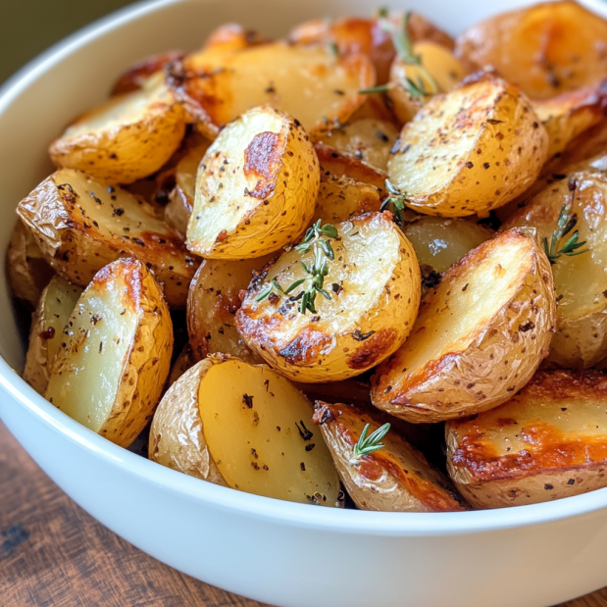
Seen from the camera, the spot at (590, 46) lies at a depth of 358 millimetres.
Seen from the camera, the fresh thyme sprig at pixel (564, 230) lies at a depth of 270 millimetres.
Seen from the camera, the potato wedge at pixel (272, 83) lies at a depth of 316 millimetres.
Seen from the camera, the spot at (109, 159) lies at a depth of 302 millimetres.
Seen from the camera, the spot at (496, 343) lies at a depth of 238 millimetres.
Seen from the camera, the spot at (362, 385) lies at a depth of 268 millimetres.
